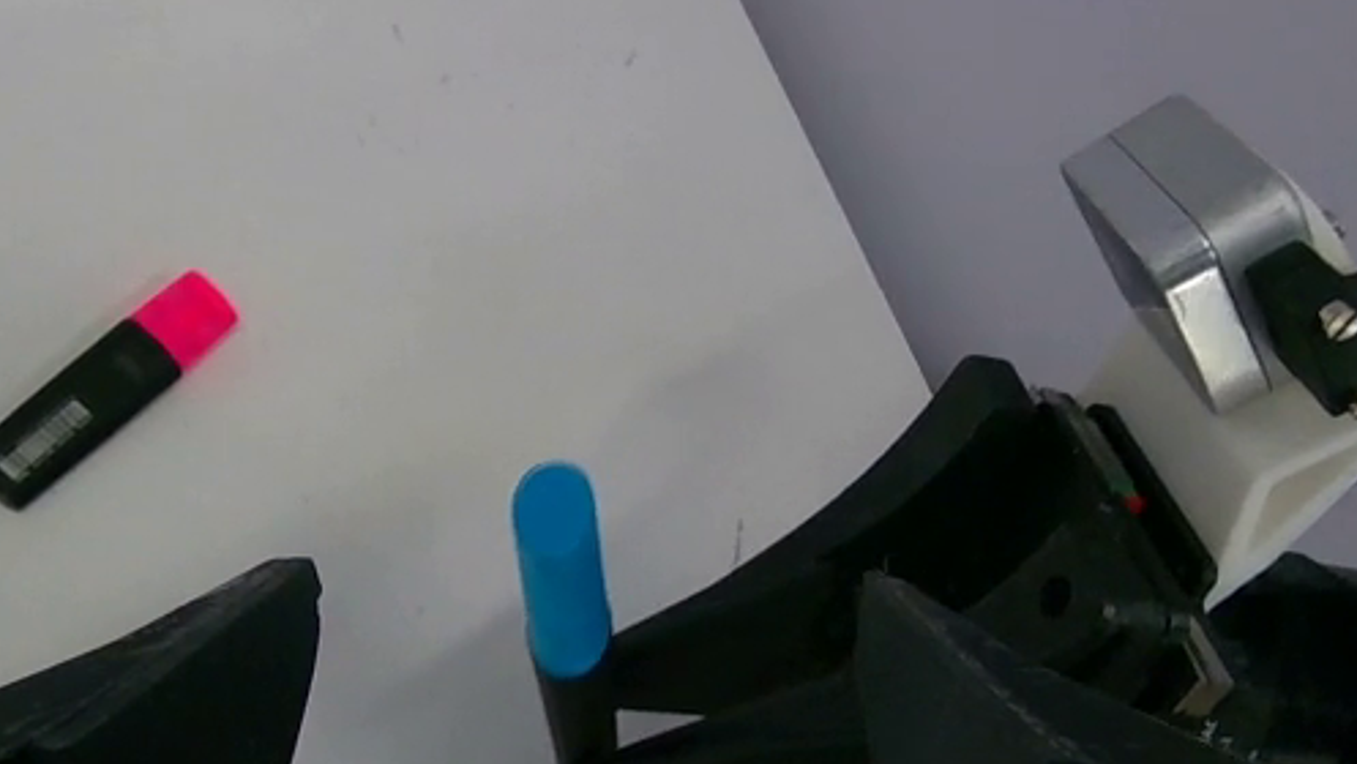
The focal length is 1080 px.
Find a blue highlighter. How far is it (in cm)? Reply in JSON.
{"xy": [558, 552], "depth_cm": 19.1}
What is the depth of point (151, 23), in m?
0.419
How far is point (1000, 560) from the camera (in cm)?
22.6
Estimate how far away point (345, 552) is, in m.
0.416
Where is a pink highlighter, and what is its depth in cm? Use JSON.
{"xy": [105, 388], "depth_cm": 36.0}
